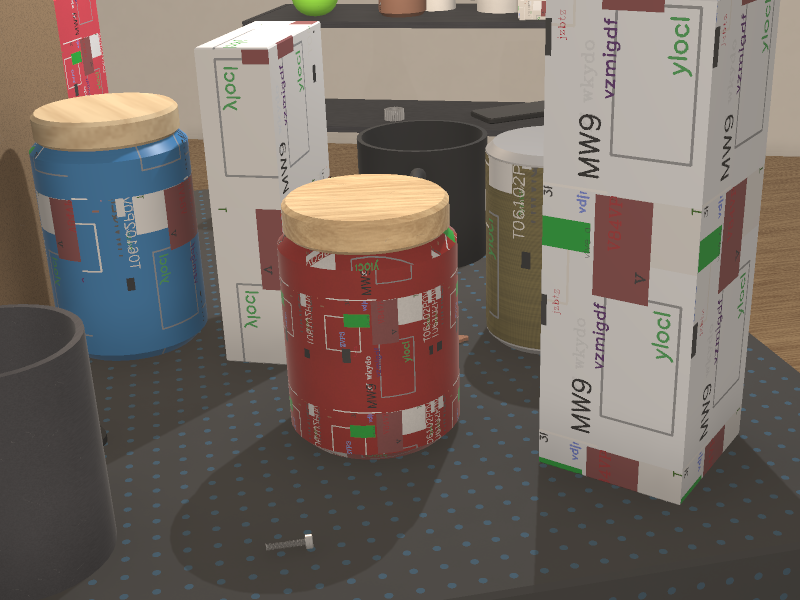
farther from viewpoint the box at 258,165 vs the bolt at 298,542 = the box
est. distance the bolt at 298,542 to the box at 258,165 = 202 mm
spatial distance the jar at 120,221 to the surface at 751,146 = 314 mm
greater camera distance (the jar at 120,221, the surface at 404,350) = the jar at 120,221
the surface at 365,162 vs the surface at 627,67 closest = the surface at 627,67
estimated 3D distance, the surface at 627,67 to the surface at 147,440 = 279 mm
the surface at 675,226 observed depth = 408 mm
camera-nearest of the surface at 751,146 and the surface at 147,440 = the surface at 751,146
